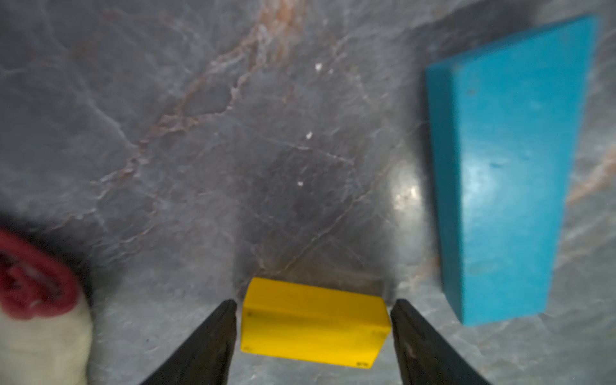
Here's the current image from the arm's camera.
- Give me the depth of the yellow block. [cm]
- 8.4 centimetres
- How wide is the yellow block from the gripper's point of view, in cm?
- 3.0 centimetres
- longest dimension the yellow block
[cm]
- 5.8 centimetres
